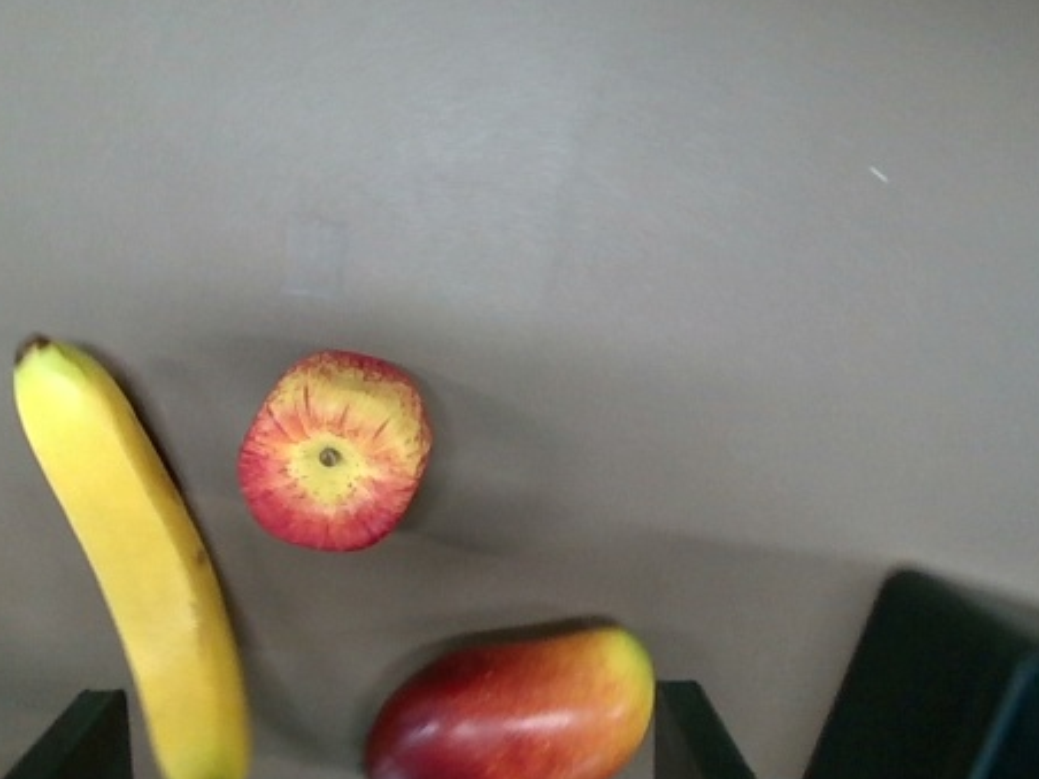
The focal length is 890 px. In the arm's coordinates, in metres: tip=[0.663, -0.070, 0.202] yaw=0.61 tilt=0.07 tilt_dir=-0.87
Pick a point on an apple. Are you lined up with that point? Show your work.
Apple: pixel (336, 449)
Spot straight below the gripper: (421, 475)
Offset right in the picture ≈ -0.029 m
Offset up in the picture ≈ 0.011 m
Picture right, in the arm's axes = (cos(yaw), sin(yaw)) = (cos(0.61), sin(0.61)) = (0.820, 0.573)
Picture up, in the arm's axes = (-sin(yaw), cos(yaw)) = (-0.573, 0.820)
Move = offset right × picture right + offset up × picture up = -0.029 × (0.820, 0.573) + 0.011 × (-0.573, 0.820) = (-0.030, -0.008) m
New position = tip + move = (0.663, -0.070) + (-0.030, -0.008) = (0.633, -0.078) m
Length of the move = √((-0.030)² + (-0.008)²) = 0.031 m
Lined up (within 0.02 m)? 0.031 ≥ 0.02, so no
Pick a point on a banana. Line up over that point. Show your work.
Banana: pixel (111, 483)
Spot straight below the gripper: (421, 475)
Offset right in the picture ≈ -0.118 m
Offset up in the picture ≈ -0.008 m
Picture right, in the arm's axes = (cos(yaw), sin(yaw)) = (cos(0.61), sin(0.61)) = (0.820, 0.573)
Picture up, in the arm's axes = (-sin(yaw), cos(yaw)) = (-0.573, 0.820)
Move = offset right × picture right + offset up × picture up = -0.118 × (0.820, 0.573) + (-0.008) × (-0.573, 0.820) = (-0.092, -0.074) m
New position = tip + move = (0.663, -0.070) + (-0.092, -0.074) = (0.571, -0.144) m
Length of the move = √((-0.092)² + (-0.074)²) = 0.118 m
Lined up already (within 0.02 m)? 0.118 ≥ 0.02, so no
